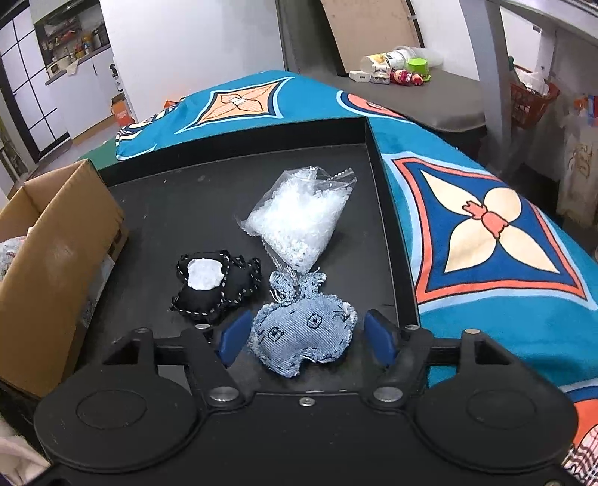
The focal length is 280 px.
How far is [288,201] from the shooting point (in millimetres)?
199

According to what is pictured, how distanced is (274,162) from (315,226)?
13.0 centimetres

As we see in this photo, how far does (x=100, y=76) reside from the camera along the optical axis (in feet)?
5.120

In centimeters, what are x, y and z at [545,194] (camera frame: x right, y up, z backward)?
(55.7, 12.0, -46.8)

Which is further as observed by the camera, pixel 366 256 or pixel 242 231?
pixel 242 231

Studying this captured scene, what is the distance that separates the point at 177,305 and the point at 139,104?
147.7 centimetres

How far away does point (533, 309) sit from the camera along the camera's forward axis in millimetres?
147

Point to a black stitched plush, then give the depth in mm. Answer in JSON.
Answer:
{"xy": [213, 284], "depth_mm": 175}

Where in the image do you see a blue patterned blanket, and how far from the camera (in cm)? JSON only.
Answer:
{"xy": [486, 224], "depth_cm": 20.0}

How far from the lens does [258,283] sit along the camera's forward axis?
0.187 metres

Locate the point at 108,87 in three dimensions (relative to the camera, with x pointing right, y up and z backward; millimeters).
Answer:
(-1744, 1389, -1672)

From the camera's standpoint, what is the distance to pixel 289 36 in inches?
21.35

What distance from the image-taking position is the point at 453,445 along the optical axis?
1.44 inches

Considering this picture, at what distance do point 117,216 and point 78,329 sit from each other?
110mm

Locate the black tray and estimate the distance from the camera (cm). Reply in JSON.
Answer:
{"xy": [168, 209], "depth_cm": 26.6}

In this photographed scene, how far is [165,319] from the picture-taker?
0.597ft

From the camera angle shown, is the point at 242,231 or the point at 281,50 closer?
the point at 242,231

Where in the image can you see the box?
(64, 261)

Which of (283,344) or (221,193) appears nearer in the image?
(283,344)

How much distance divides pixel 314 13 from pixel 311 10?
13mm

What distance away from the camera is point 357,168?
26.3 cm

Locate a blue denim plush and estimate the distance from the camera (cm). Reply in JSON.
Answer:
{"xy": [303, 333], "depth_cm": 12.7}
